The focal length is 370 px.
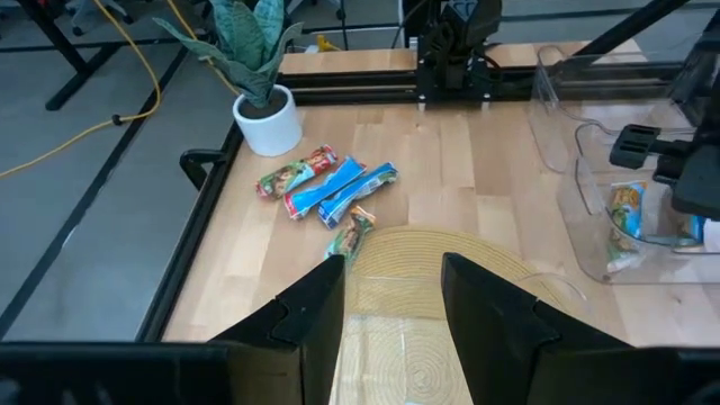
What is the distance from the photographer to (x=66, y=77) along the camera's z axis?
2.616m

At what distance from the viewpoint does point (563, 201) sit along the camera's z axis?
490 mm

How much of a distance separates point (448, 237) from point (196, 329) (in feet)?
1.094

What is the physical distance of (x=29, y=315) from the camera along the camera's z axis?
149.1 centimetres

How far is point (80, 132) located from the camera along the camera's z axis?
2.198 m

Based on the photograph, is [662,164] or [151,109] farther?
[151,109]

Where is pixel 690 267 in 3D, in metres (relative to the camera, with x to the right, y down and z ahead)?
(0.380, 0.071, 0.420)

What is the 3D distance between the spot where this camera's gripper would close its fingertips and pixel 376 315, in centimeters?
33.5

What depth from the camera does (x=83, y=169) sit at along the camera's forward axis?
1996 mm

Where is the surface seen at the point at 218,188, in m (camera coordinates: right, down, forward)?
(-0.225, -0.028, 0.566)

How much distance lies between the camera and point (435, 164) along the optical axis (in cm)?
55.9

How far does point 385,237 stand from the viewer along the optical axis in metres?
0.489

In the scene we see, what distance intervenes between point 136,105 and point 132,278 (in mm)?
1311

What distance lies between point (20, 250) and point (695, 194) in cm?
237.0

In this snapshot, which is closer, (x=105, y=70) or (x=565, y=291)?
(x=565, y=291)

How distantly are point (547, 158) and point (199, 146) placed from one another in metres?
1.893

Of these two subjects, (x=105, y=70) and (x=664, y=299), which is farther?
(x=105, y=70)

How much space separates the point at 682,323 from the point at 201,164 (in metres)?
0.685

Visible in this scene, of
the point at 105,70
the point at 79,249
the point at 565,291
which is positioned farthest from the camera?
the point at 105,70

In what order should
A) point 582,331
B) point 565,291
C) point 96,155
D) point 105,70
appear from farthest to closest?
point 105,70, point 96,155, point 565,291, point 582,331

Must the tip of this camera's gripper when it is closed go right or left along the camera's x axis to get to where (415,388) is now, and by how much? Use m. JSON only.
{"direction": "right", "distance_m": 0.044}

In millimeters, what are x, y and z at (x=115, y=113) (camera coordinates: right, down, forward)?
(-1571, -591, 2285)

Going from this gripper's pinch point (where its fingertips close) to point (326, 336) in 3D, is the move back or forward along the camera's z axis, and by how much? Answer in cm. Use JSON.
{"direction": "back", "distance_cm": 3.9}

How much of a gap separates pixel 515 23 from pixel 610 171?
238.2 centimetres

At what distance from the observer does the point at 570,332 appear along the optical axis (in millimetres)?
60

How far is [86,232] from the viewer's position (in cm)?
173.0

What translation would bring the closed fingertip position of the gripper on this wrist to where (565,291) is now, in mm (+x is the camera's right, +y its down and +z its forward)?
(224, 80, 311)
